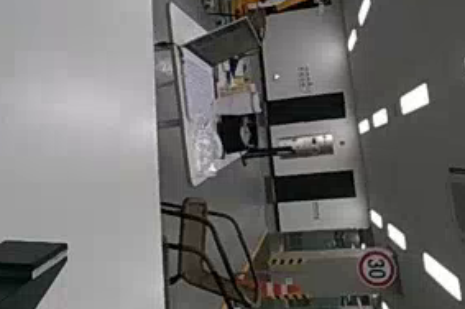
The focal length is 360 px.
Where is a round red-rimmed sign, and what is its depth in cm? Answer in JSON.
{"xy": [375, 263], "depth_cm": 435.1}
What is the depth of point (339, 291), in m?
7.213
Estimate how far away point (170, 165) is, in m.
2.949
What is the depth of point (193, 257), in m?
1.733
